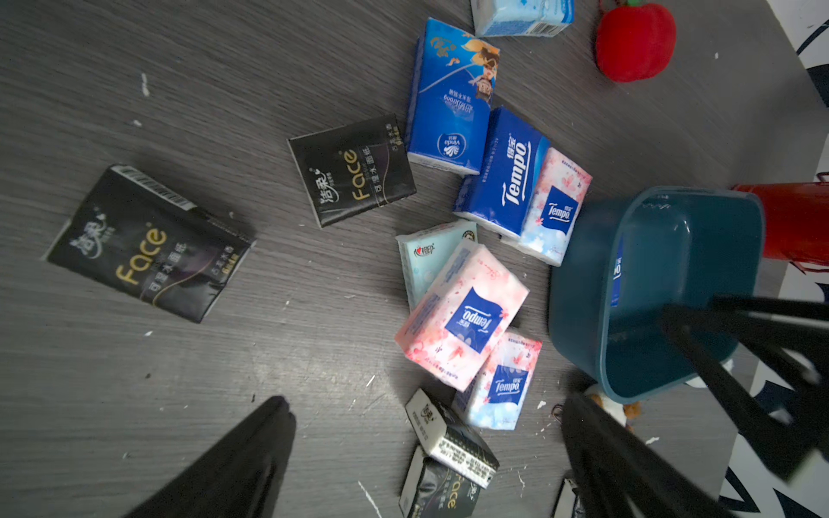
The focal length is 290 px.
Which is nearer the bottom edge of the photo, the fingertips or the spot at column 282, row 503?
the spot at column 282, row 503
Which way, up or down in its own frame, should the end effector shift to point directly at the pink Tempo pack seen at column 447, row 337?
down
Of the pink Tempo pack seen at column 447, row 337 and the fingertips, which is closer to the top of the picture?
the pink Tempo pack seen at column 447, row 337
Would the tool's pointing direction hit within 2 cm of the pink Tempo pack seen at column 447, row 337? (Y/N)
N
